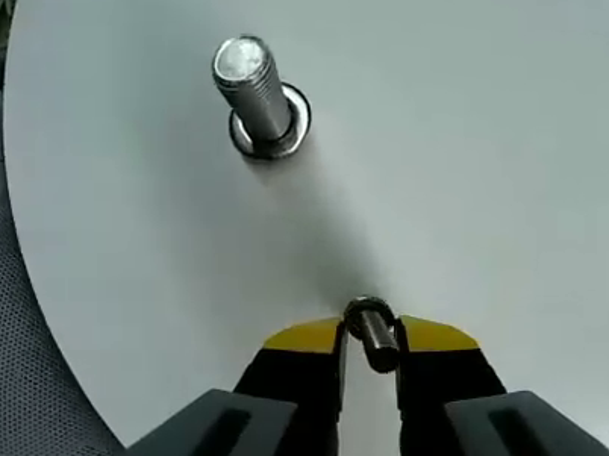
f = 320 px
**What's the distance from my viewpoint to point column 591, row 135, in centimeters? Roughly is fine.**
15

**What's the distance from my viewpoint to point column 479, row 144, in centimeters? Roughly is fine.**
15

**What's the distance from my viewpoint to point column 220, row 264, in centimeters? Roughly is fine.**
16

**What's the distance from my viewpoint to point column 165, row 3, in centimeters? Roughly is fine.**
17

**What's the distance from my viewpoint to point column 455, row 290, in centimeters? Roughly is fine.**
15

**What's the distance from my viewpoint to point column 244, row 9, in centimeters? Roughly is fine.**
17

